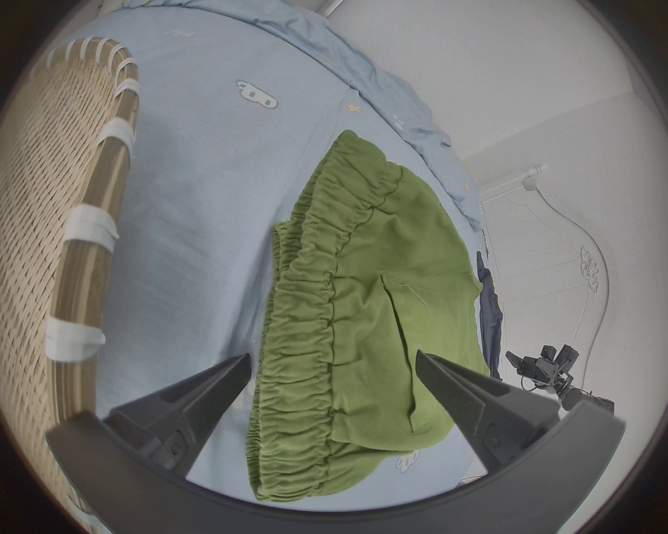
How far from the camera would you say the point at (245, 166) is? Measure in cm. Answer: Looks like 11.2 cm.
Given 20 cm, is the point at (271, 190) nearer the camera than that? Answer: yes
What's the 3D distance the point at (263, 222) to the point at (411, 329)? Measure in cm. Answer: approx 13.3 cm
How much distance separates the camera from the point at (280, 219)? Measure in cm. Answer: Roughly 12.1 cm from the viewpoint.
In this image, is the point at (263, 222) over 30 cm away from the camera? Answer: no
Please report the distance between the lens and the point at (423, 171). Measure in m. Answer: Somewhere near 0.392 m.
